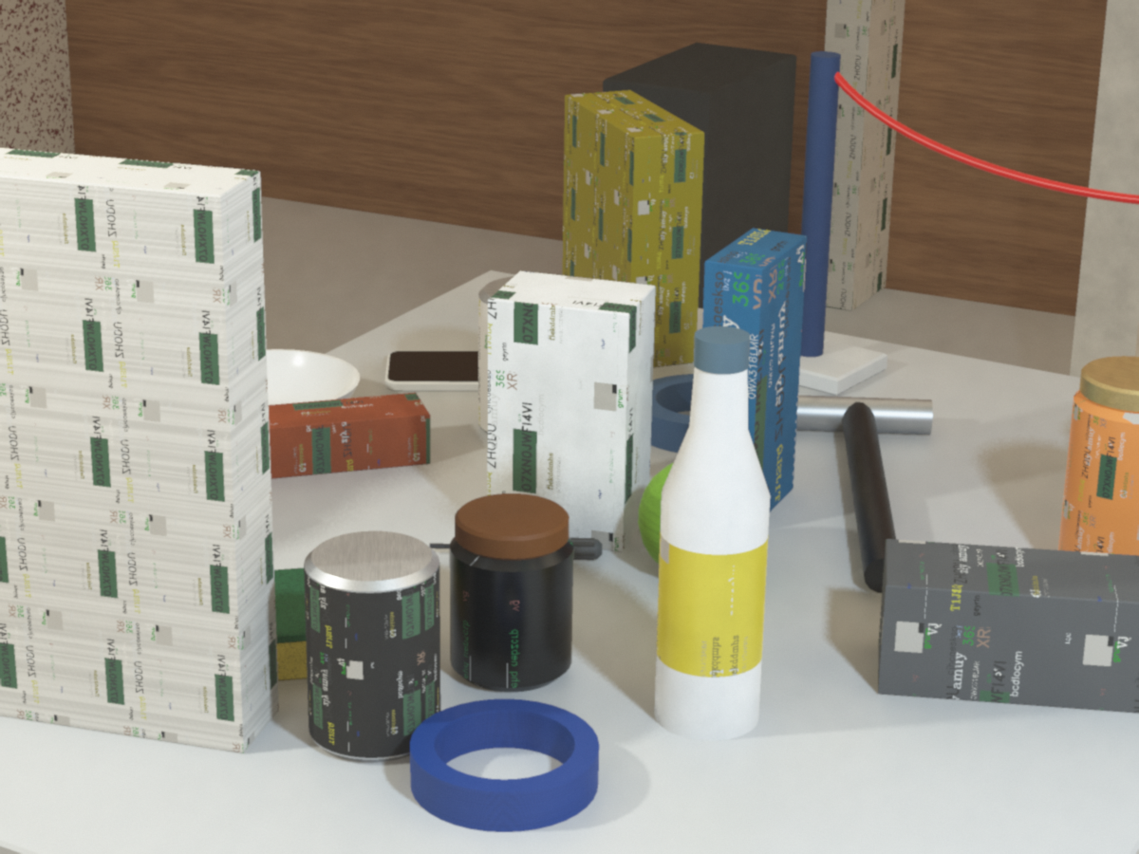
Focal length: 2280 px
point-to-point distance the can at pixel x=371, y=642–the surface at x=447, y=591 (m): 0.24
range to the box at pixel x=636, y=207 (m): 1.80
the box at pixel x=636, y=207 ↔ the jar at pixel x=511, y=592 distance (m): 0.57
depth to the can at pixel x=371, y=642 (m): 1.23
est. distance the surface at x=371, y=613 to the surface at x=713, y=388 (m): 0.22
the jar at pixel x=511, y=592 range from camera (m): 1.31
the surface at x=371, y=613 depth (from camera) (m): 1.22
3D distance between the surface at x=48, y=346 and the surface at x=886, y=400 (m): 0.73
